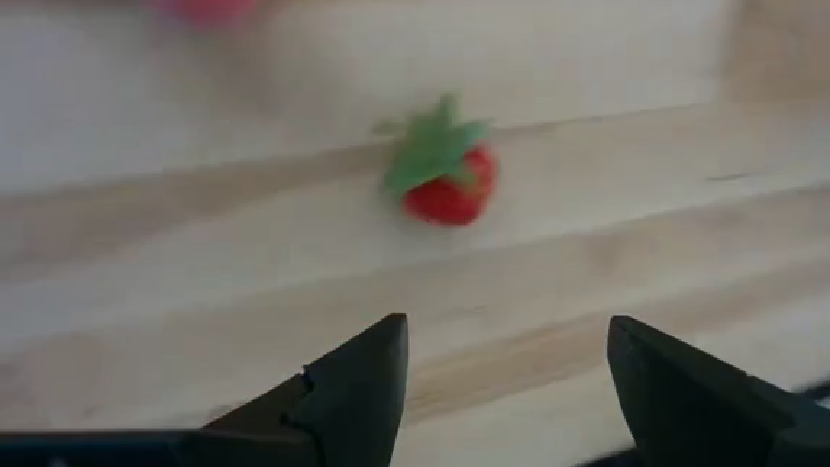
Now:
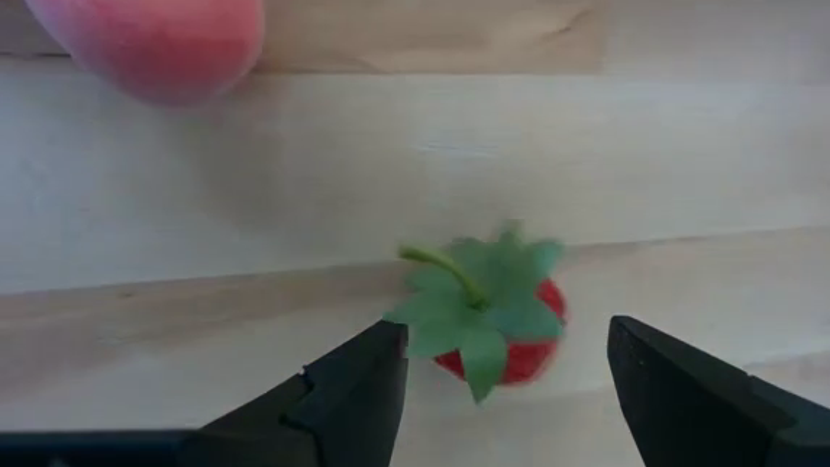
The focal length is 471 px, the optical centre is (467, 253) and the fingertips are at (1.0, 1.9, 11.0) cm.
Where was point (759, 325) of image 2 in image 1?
[651, 185]
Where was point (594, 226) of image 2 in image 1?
[517, 112]
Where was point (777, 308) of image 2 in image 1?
[663, 171]
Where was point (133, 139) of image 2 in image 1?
[172, 55]
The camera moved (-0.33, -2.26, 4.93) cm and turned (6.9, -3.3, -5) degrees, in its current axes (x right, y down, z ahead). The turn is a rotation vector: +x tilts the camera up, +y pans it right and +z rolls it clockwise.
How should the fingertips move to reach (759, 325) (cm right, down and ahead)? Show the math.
Same point in image 1: (651, 185)
Lens distortion: small
Corrected for the turn = (651, 185) rotated by (-6.9, 3.3, 5) degrees = (684, 259)
Disparity in x = 684 - 759 = -75 px
Pixels from centre = 684 - 467 = 217 px
Depth = (focal length · move right - pixels from centre · move ahead) / disparity = (471 · (-0.33) - 217 · 4.93) / (-75) = (-155.43 - 1069.81) / (-75) = -1225.24 / (-75) = 16.3 cm
Right of the camera = (x - centre x) · depth / focal length = (759 - 467) · 16.3 / 471 = 10.1 cm
Down from the camera = (y - centre y) · depth / focal length = (325 - 253) · 16.3 / 471 = 2.5 cm
From the fingertips = (right, down, depth) - fingertips = (10.1, 2.5, 16.3) - (1.0, 1.9, 11.0) = (9.1, 0.6, 5.3) cm
Would closing now pinch that exact spot? no
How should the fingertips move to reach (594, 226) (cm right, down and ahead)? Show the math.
Same point in image 1: (517, 112)
Lens distortion: small
Corrected for the turn = (517, 112) rotated by (-6.9, 3.3, 5) degrees = (552, 177)
Disparity in y = 177 - 226 = -49 px
Pixels from centre = 177 - 253 = -76 px
Depth = (focal length · move down - pixels from centre · move ahead) / disparity = (471 · (-2.26) - (-76) · 4.93) / (-49) = (-1064.46 - (-374.68)) / (-49) = -689.78 / (-49) = 14.1 cm
Right of the camera = (x - centre x) · depth / focal length = (594 - 467) · 14.1 / 471 = 3.8 cm
Down from the camera = (y - centre y) · depth / focal length = (226 - 253) · 14.1 / 471 = -0.8 cm
From the fingertips = (right, down, depth) - fingertips = (3.8, -0.8, 14.1) - (1.0, 1.9, 11.0) = (2.8, -2.7, 3.1) cm
Would closing now pinch that exact spot? no
